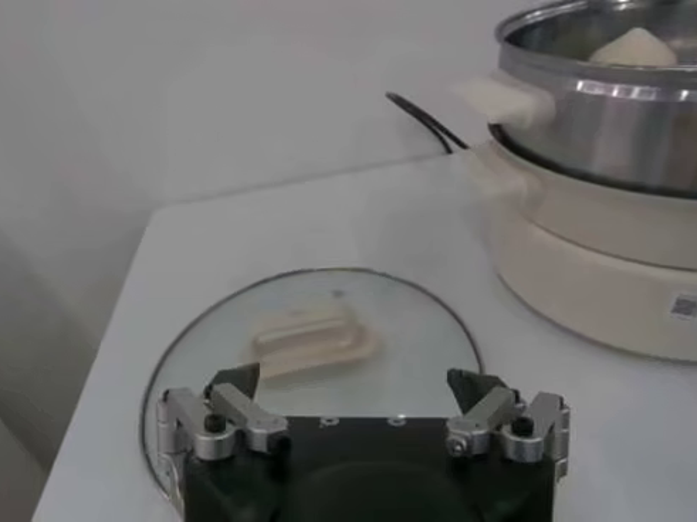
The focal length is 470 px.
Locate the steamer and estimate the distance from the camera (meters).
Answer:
(640, 115), 0.280 meters

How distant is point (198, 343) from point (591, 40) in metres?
0.457

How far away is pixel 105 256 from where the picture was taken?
66.1 cm

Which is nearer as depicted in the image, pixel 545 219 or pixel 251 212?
pixel 545 219

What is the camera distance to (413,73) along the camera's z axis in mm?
617

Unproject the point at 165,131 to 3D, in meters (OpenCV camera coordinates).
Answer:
(-0.235, -0.166, 0.591)

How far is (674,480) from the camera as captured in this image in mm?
285

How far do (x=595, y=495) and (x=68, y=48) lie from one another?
0.649m

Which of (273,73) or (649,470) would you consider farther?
(273,73)

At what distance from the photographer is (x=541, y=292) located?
1.278 ft

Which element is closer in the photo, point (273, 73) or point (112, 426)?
point (112, 426)

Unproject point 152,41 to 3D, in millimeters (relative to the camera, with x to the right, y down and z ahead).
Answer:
(-228, -255, 536)

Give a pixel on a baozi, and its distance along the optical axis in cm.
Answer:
(633, 50), 41.2 cm

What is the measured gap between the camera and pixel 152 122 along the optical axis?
582mm

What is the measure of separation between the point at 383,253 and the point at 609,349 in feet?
0.745

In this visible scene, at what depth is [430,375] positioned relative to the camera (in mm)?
362

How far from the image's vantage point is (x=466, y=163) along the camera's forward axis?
1.280 feet

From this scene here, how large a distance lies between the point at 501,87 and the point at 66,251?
0.604m

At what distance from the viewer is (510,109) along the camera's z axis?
0.316 metres
